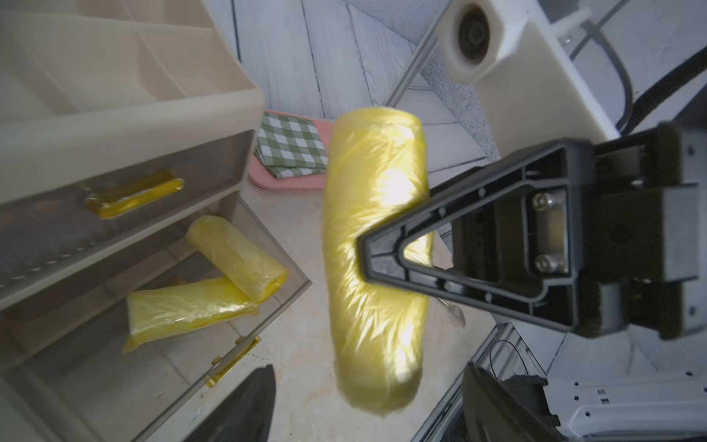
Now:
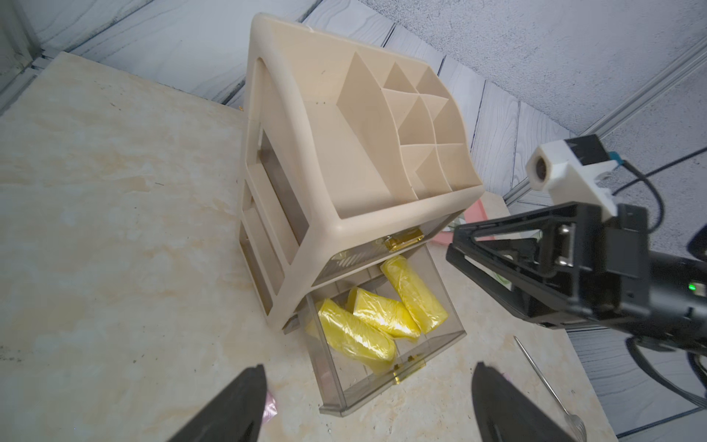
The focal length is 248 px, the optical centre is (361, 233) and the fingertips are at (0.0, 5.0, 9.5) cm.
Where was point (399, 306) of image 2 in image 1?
[217, 284]
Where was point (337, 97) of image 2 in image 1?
out of view
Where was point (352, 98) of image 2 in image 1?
out of view
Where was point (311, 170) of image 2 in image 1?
out of view
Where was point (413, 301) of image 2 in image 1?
[234, 268]
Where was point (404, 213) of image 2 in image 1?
[49, 139]
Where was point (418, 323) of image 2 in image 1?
[247, 293]
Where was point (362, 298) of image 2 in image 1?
[143, 304]
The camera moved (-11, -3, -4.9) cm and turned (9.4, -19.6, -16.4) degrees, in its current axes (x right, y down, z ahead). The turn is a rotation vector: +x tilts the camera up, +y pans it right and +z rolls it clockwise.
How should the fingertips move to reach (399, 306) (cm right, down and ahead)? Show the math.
Same point in image 1: (217, 284)
Lens distortion: small
Without the rotation = (217, 284) rotated by (-9.4, 19.6, 16.4) degrees = (299, 290)
Disparity in x = 299 - 399 = -100 px
Pixels from centre = 299 - 361 = -62 px
Depth = (focal length × move right - pixels from centre × move ahead) / disparity = (248 × (-11) - (-62) × (-4.9)) / (-100) = (-2728 - 303.8) / (-100) = -3031.8 / (-100) = 30.3 cm
Right of the camera ≈ 4.6 cm
Down from the camera ≈ 8.3 cm
From the fingertips = (right, down, depth) - fingertips = (4.6, 8.3, 30.3) - (0.0, 5.0, 9.5) = (4.6, 3.3, 20.8) cm
Would the fingertips close on that exact spot? no
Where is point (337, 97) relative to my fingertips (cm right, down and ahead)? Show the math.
Same point in image 1: out of view, so can't triangulate
Depth by eye ≈ 25.1 cm
Right of the camera ≈ -2.5 cm
Down from the camera ≈ -12.9 cm
From the fingertips = (right, down, depth) - fingertips = (-2.5, -12.9, 25.1) - (0.0, 5.0, 9.5) = (-2.5, -17.9, 15.6) cm
Would the fingertips close on that exact spot? no
